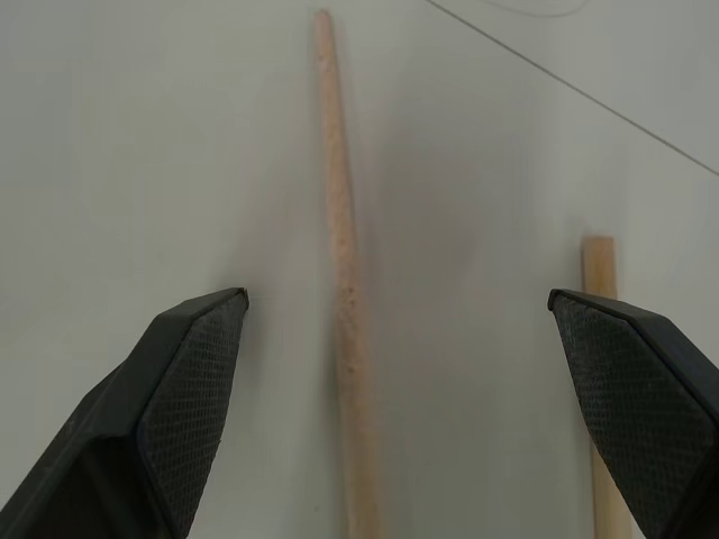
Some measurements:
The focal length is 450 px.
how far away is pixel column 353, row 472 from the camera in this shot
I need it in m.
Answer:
around 0.095 metres
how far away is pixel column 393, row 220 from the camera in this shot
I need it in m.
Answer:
around 0.112 metres
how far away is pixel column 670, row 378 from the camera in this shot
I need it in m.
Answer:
around 0.063 metres
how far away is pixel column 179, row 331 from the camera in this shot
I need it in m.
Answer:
around 0.070 metres
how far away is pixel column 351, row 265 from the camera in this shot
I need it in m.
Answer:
around 0.107 metres
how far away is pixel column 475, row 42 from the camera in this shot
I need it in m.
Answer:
around 0.138 metres
